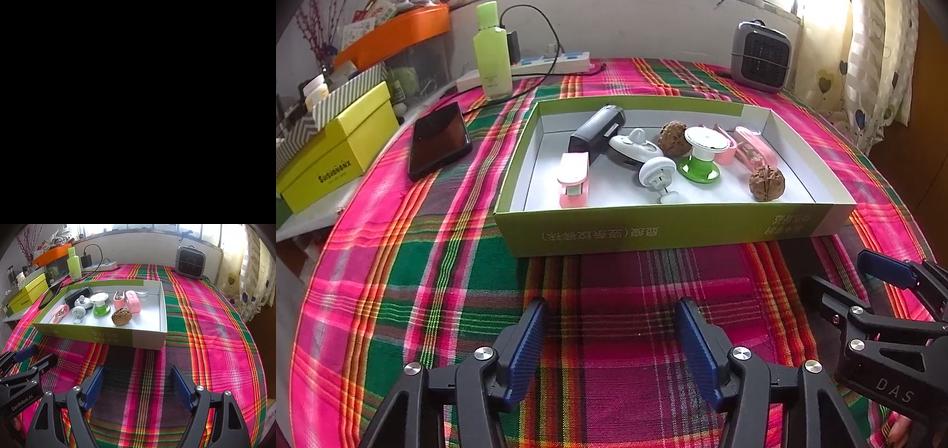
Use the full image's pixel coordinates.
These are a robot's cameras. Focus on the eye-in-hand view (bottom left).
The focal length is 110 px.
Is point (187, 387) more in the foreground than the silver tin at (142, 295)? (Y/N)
Y
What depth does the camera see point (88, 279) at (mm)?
~318 millimeters
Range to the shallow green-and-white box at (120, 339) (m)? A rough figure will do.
~0.13 meters
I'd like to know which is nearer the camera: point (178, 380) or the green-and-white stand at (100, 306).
point (178, 380)
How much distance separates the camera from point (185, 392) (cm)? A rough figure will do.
~7 centimeters
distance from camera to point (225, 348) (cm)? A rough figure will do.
~13 centimeters
